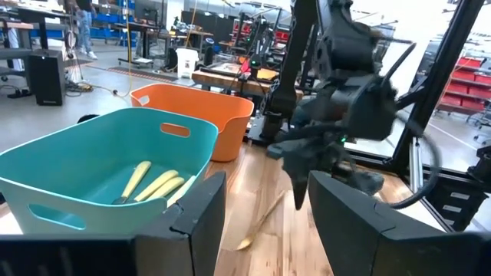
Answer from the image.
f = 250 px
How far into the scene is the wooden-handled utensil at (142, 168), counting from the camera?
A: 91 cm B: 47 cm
B
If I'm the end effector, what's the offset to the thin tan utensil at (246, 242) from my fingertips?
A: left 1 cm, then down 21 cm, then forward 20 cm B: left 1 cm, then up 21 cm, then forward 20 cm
A
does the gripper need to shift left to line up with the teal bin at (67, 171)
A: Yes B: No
A
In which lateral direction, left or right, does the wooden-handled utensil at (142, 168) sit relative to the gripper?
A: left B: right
A
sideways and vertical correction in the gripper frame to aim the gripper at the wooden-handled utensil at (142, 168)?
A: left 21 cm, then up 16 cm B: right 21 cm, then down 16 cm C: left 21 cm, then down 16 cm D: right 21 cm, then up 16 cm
C
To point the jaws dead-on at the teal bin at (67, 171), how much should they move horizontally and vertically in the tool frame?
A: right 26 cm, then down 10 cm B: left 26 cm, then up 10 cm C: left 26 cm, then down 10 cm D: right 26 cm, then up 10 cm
C
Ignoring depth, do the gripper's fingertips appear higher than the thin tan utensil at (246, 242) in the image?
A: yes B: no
A
